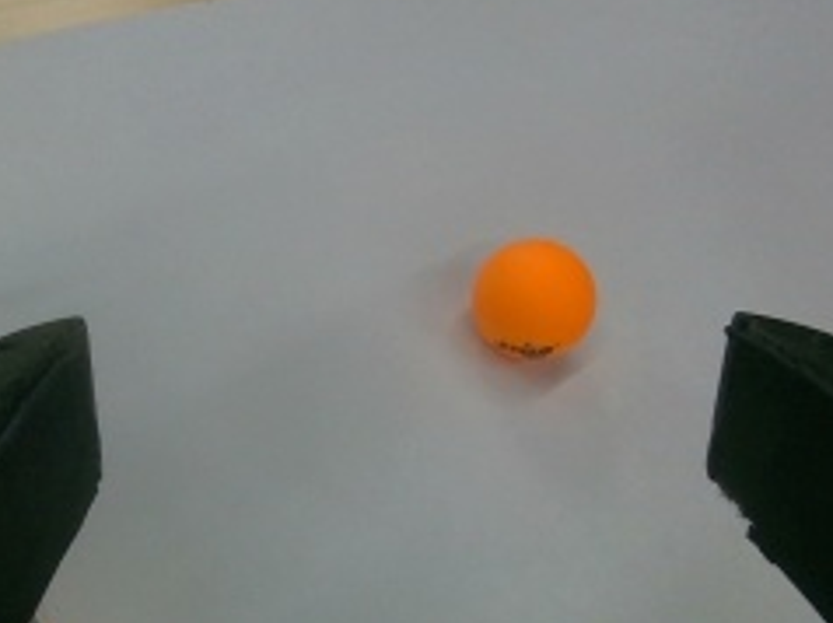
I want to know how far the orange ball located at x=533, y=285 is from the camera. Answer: 9.3 in
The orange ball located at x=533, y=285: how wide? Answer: 1.5 in
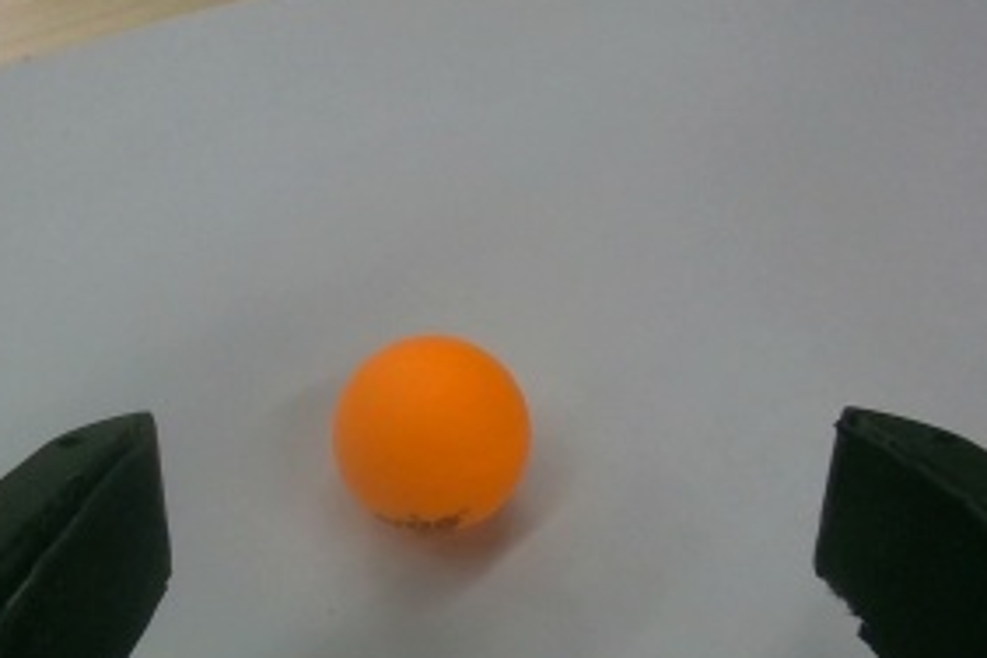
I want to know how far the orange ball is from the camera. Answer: 5.5 in
